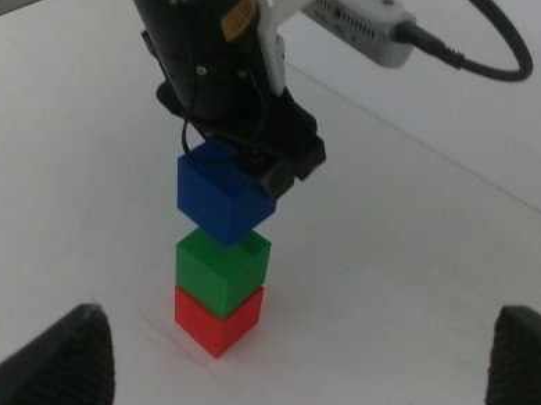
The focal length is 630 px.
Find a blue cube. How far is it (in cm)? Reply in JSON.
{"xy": [221, 200], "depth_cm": 39.6}
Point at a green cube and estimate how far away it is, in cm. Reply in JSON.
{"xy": [221, 272], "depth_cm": 43.8}
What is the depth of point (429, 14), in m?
0.651
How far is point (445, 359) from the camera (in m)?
0.543
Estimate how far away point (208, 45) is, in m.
0.292
